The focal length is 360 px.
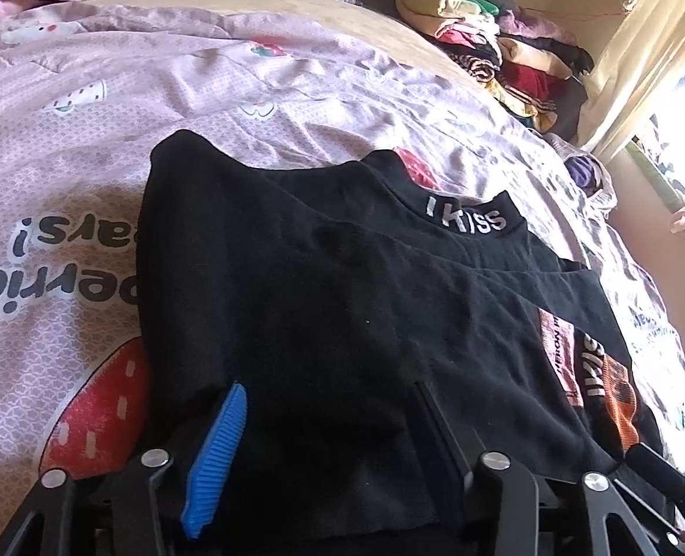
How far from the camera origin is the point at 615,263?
1.365 feet

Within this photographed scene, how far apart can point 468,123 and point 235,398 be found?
1.629 ft

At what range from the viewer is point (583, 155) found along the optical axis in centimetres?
127.4

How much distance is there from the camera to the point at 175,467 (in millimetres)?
65

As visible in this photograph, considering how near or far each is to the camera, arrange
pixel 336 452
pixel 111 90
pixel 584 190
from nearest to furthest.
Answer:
pixel 336 452 → pixel 111 90 → pixel 584 190

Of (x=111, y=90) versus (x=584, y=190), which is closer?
(x=111, y=90)

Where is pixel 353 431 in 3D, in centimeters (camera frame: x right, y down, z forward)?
(0.4, 5.3, 11.6)

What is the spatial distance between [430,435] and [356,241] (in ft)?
0.33

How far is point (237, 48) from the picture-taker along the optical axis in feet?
1.05

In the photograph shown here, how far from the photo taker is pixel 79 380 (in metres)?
0.10

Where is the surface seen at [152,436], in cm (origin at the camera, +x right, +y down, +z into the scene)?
(-6.2, 5.1, 9.7)

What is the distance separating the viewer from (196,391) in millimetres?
100

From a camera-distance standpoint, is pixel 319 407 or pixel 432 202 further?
pixel 432 202

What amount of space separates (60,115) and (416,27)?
1534mm

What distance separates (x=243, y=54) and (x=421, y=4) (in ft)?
4.42

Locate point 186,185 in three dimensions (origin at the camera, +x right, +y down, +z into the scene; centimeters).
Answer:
(-6.1, -3.8, 13.1)

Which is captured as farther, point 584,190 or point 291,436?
point 584,190

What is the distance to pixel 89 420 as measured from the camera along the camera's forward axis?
93 millimetres

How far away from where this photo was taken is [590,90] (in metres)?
1.26

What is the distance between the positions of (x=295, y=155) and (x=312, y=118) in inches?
2.46

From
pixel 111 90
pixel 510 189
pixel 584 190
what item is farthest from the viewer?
pixel 584 190

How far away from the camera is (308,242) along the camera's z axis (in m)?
0.16

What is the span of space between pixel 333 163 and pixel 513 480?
0.22 metres
